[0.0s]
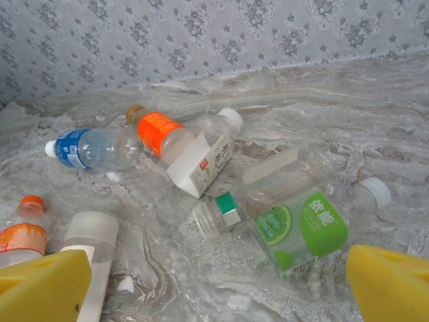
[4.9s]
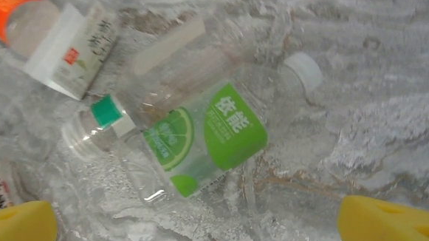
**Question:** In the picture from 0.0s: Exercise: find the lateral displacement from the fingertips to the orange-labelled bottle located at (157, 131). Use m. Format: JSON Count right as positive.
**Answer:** {"right_m": -0.082}

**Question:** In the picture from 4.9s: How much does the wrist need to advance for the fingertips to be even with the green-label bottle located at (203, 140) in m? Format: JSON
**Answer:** {"result_m": 0.095}

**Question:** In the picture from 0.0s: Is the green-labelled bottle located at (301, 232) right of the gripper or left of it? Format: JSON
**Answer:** {"result": "right"}

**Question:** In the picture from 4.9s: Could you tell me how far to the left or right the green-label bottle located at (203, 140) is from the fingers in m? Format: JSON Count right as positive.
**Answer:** {"right_m": 0.006}

